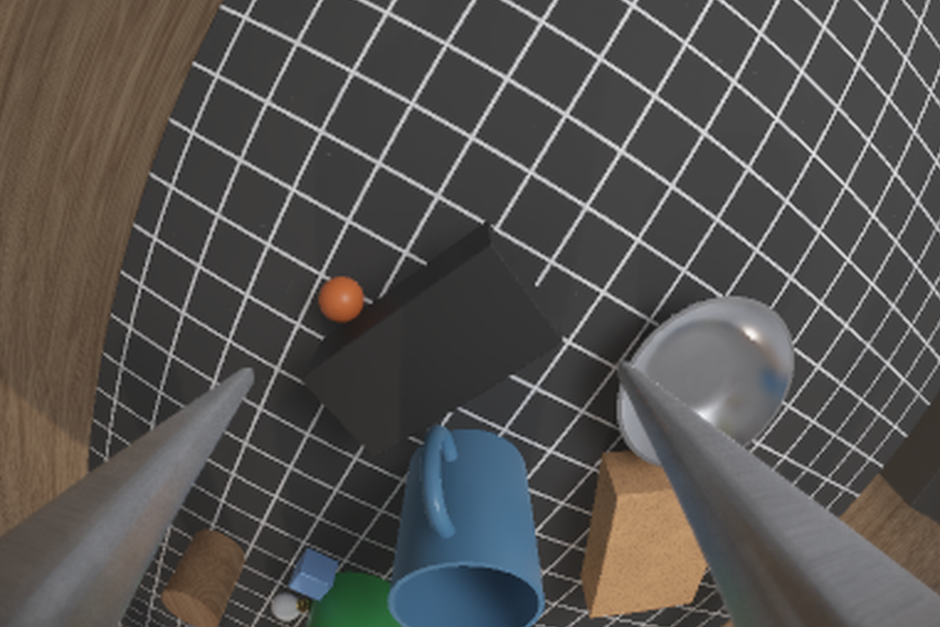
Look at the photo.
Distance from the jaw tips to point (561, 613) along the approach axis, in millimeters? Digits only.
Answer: 157
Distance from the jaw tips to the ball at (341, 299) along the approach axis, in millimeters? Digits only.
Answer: 134
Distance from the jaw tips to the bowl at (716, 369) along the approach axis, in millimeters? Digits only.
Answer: 151
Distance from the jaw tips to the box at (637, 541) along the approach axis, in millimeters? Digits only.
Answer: 109
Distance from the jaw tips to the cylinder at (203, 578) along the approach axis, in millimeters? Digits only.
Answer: 109
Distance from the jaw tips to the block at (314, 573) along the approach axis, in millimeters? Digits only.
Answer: 137
